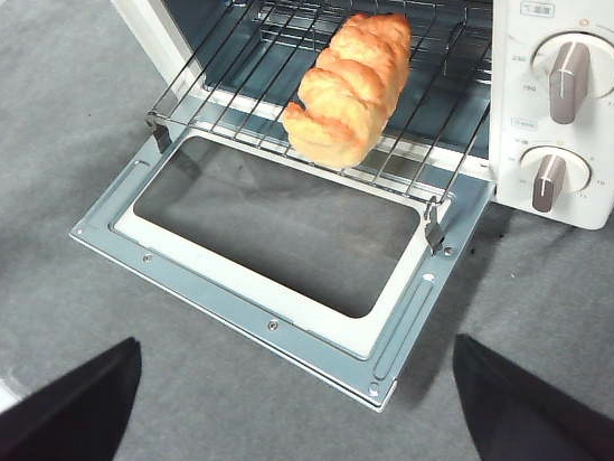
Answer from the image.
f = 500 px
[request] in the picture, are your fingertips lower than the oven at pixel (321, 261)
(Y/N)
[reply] Y
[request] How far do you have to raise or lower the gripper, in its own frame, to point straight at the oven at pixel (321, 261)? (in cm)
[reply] Down by 9.1 cm
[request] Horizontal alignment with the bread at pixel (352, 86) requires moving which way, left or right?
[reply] Right
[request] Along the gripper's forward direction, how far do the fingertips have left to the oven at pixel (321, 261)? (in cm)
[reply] 25.1 cm
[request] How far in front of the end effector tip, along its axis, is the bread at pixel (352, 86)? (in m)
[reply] 0.208 m
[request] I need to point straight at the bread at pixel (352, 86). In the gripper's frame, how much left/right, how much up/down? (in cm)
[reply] Right by 3.3 cm, then up by 4.4 cm
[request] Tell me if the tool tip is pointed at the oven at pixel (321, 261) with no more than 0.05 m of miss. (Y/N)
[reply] N
